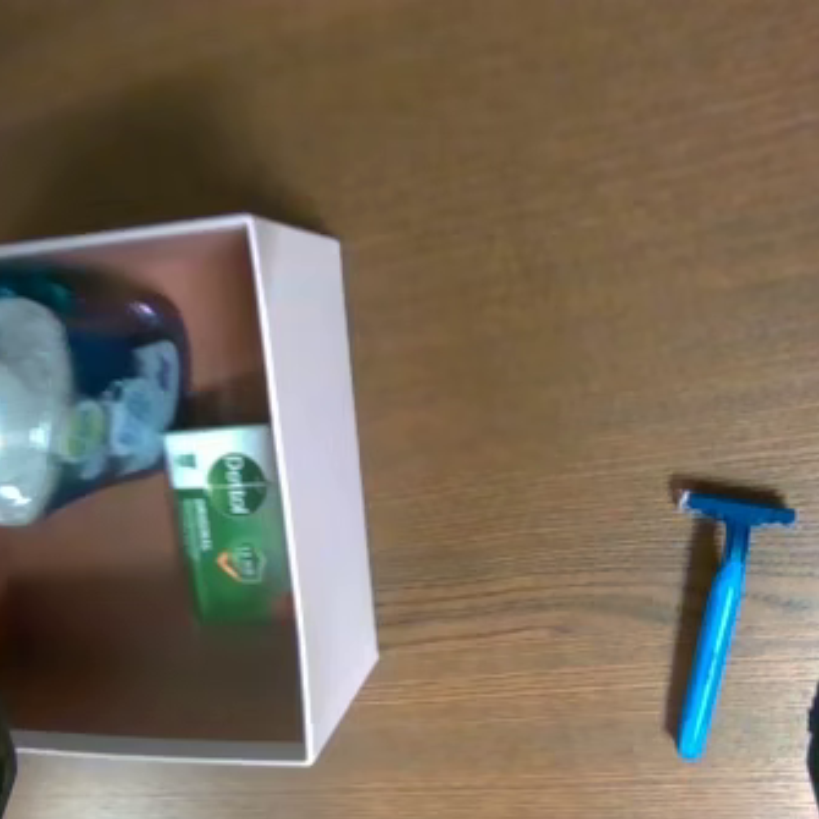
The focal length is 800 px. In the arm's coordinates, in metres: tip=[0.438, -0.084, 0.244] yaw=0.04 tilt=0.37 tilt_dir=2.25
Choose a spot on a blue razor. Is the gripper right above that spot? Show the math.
Blue razor: pixel (744, 514)
Going straight down, the gripper lands at: (529, 443)
Error right in the picture ≈ 0.085 m
Error up in the picture ≈ -0.023 m
Picture right, in the arm's axes = (cos(yaw), sin(yaw)) = (cos(0.04), sin(0.04)) = (0.999, 0.040)
Picture up, in the arm's axes = (-sin(yaw), cos(yaw)) = (-0.040, 0.999)
Move = error right × picture right + error up × picture up = 0.085 × (0.999, 0.040) + (-0.023) × (-0.040, 0.999) = (0.086, -0.020) m
New position = tip + move = (0.438, -0.084) + (0.086, -0.020) = (0.524, -0.104) m
Distance to move = √(0.086² + (-0.020)²) = 0.088 m
Lined up (within 0.02 m)? 0.088 ≥ 0.02, so no
